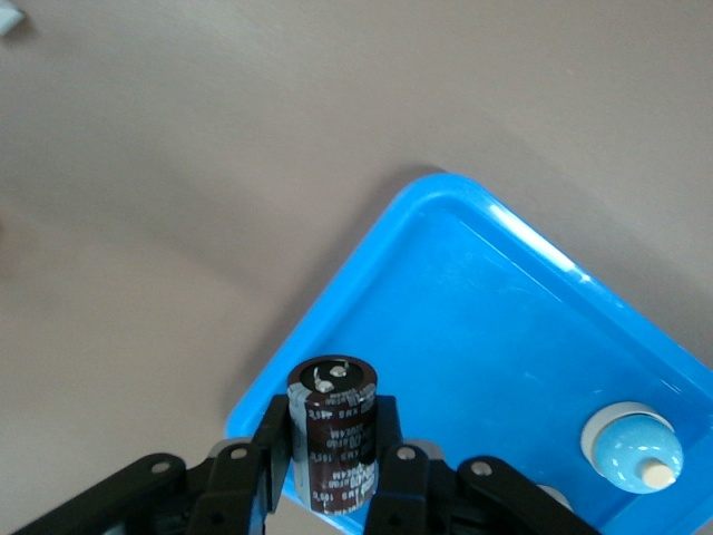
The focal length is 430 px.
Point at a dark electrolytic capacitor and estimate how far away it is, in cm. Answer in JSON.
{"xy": [330, 389], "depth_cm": 13.4}
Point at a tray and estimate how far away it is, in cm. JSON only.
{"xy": [498, 344], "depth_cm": 31.6}
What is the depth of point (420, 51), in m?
0.271
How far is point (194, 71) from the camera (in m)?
0.279
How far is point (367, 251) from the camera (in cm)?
27.1
